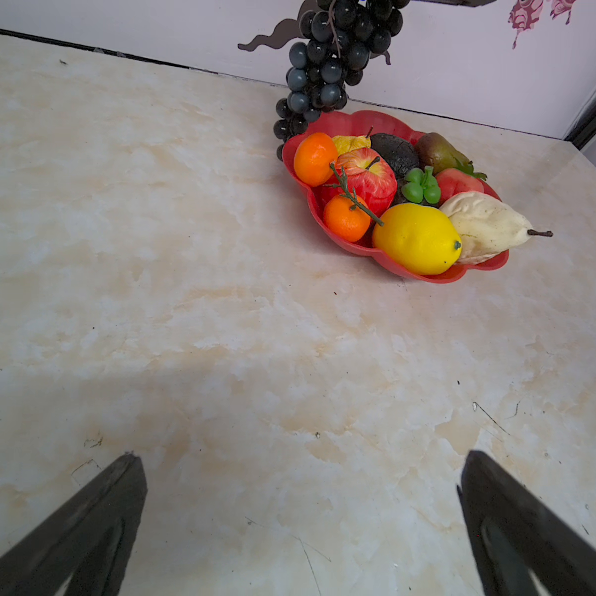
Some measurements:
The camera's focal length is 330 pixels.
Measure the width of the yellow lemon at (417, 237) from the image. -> 7.2 centimeters
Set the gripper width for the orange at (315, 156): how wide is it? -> 3.2 centimeters
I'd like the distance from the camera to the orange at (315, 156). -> 29.3 centimeters
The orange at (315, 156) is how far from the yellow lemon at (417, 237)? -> 11.0 centimeters
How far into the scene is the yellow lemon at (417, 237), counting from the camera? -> 28.1 centimeters
